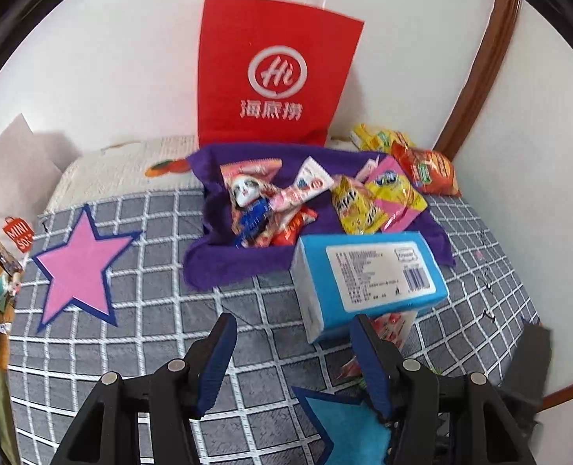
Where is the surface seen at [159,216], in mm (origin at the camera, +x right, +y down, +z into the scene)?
(-162, -24, 279)

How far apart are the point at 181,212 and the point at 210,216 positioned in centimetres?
6.8

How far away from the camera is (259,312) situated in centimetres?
22.6

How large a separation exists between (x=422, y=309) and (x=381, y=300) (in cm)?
7.7

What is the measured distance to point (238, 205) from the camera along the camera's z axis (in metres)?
0.28

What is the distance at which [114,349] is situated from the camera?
0.548 feet

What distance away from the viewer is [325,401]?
6.95 inches

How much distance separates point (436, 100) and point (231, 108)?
567mm

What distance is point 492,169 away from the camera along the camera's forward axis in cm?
49.1

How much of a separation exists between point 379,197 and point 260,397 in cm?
30.4

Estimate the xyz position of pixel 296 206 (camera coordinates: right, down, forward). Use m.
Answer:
(0.011, -0.029, 0.264)

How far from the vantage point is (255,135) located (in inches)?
14.70

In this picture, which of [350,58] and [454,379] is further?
[350,58]

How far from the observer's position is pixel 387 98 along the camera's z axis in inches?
19.32

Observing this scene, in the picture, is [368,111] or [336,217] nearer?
[336,217]

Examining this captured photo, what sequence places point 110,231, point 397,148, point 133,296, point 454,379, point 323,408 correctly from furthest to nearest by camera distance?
point 397,148 → point 110,231 → point 133,296 → point 323,408 → point 454,379

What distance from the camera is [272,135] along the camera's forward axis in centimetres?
38.0

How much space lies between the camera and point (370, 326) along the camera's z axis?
95 mm

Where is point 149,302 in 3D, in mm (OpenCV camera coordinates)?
(-139, 68, 208)

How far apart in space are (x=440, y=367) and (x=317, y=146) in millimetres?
376

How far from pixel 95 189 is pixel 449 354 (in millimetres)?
563

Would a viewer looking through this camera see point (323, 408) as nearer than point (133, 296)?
Yes

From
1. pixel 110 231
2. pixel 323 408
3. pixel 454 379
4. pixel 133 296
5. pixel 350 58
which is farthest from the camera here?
pixel 350 58
